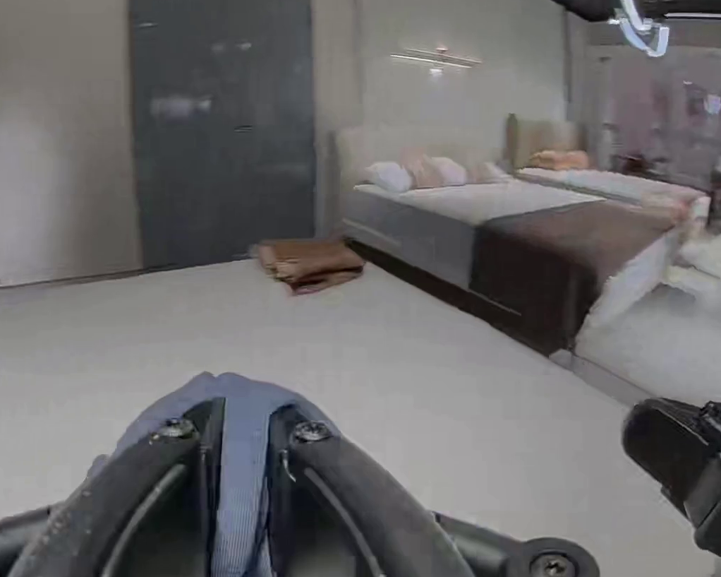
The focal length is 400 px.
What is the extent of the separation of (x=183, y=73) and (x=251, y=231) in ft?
4.293

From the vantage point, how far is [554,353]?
183.0 cm

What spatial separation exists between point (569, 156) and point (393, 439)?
5.274 m

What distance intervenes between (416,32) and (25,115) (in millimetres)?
3330

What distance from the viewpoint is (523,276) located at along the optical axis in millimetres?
1849

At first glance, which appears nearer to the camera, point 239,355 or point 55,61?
point 239,355

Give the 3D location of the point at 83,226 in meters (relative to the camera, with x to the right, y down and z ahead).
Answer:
(-1.852, -0.393, 2.235)

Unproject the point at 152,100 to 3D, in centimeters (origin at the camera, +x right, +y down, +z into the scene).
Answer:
(-136.1, -127.0, 223.4)

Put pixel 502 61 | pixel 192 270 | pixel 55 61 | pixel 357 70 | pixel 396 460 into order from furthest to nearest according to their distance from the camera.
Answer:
pixel 502 61
pixel 357 70
pixel 55 61
pixel 192 270
pixel 396 460

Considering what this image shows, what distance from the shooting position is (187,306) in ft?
3.244

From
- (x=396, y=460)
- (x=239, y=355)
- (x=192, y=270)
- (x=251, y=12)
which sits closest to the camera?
(x=396, y=460)

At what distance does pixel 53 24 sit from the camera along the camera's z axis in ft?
5.381

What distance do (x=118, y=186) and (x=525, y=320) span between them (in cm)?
259.7

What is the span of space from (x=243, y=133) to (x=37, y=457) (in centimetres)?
268.7

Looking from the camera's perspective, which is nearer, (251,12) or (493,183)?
(251,12)

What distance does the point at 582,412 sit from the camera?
2.260 feet

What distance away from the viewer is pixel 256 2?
237.5 cm

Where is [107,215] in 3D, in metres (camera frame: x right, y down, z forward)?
(-1.704, -0.476, 2.316)

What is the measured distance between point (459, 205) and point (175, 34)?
7.268ft

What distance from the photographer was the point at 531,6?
4.032 metres

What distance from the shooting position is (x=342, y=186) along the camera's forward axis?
308.8 cm

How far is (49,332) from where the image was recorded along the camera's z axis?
76.6 cm
